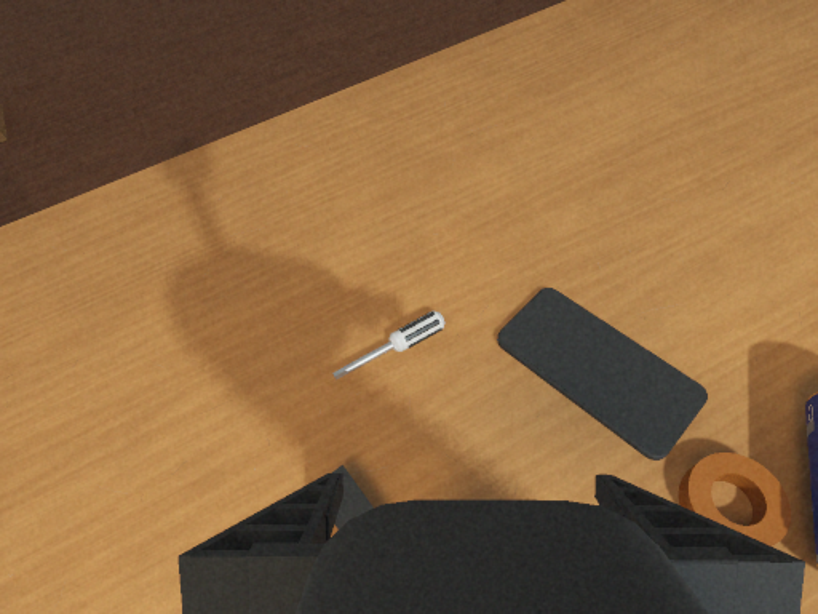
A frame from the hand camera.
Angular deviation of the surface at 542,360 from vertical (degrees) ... 88
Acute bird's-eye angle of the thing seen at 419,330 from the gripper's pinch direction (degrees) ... 31
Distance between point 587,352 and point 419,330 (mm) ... 131
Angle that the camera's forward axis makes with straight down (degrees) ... 33
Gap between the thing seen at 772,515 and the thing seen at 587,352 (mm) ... 16
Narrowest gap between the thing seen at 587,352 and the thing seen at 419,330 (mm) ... 44
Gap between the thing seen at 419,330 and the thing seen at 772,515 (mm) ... 199
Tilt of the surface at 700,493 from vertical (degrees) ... 90
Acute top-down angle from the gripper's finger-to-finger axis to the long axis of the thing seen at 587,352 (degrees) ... 44
